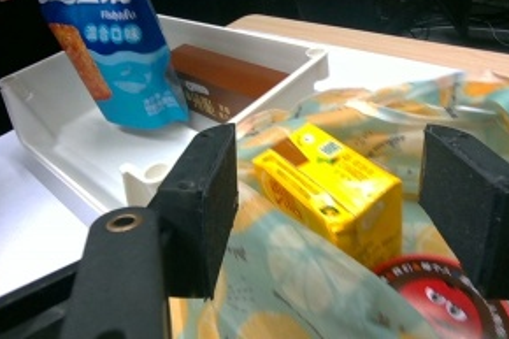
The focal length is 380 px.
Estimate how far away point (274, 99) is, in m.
0.295
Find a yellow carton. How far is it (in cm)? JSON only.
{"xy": [332, 185], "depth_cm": 16.9}
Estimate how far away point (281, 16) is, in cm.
166.1
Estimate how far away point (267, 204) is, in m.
0.168
